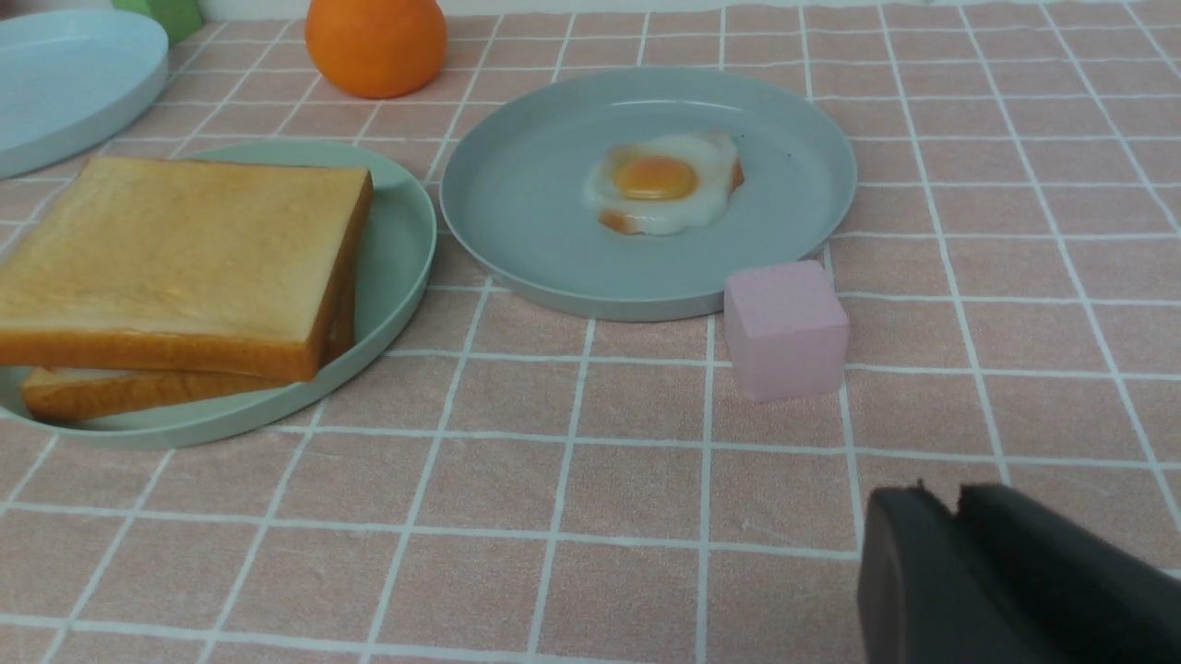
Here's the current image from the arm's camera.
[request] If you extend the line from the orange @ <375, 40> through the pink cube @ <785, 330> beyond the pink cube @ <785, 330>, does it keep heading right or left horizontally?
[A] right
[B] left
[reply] A
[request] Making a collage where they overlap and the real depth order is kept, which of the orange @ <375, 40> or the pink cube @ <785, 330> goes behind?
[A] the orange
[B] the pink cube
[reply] A
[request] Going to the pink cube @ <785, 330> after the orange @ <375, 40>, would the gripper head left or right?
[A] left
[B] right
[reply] B
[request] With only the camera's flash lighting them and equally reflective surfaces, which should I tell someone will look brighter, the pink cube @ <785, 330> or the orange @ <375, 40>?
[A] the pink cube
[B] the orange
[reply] A
